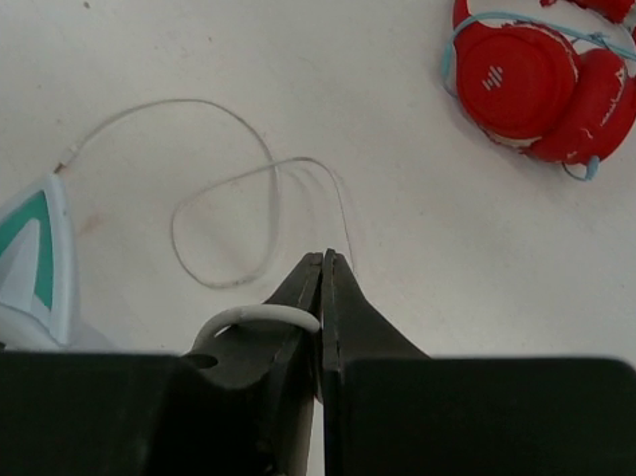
**Splitting the photo down the middle, which half would be safe to throw away if the headphones is needed, left or right?
A) right B) left**
B) left

**Is it a mistake to think the ear cup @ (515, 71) is smaller in real life than the headphones?
A) yes B) no**
B) no

**Suppose the headphones gets the label 'smaller item' and the ear cup gets 'larger item'. Is that labeling mistaken?
A) yes B) no**
A) yes

